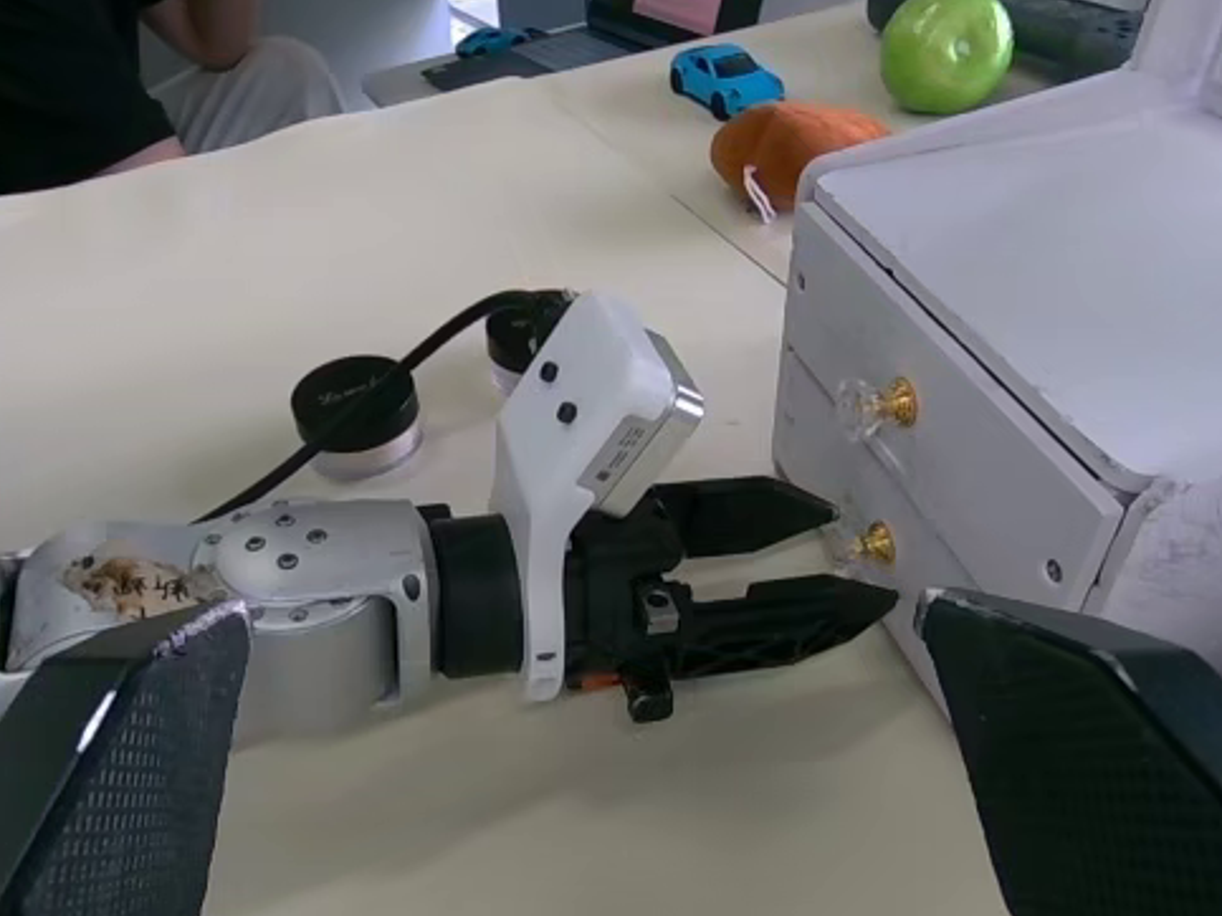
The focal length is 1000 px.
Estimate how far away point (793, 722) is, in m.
0.300
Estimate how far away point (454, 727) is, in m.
0.311
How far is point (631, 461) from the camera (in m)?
0.242
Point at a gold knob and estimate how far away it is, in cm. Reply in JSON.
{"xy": [876, 545], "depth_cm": 29.9}
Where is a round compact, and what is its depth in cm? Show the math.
Position in the image: (380, 439)
Edge pixels: (300, 432), (418, 402)
Size in the image = √((418 − 300)² + (432 − 402)²) = 122 px
Real size ≈ 4.9 cm
Distance from the camera = focal length × real size / size in the image = 1000 × 4.9 / 122 = 40.2 cm
